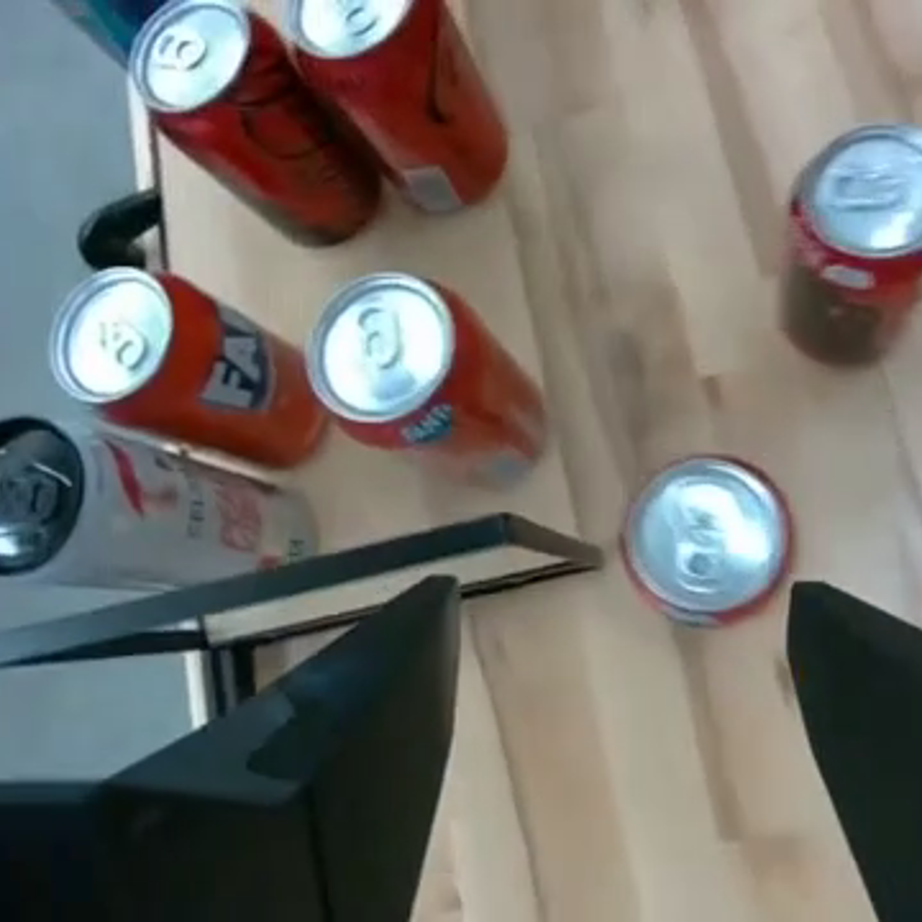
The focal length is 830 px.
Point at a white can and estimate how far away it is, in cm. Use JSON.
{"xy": [78, 508], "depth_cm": 26.5}
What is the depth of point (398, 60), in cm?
32.1
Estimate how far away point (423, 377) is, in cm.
28.1
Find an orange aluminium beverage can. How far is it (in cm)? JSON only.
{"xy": [170, 362], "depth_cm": 30.9}
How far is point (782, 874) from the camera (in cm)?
38.0
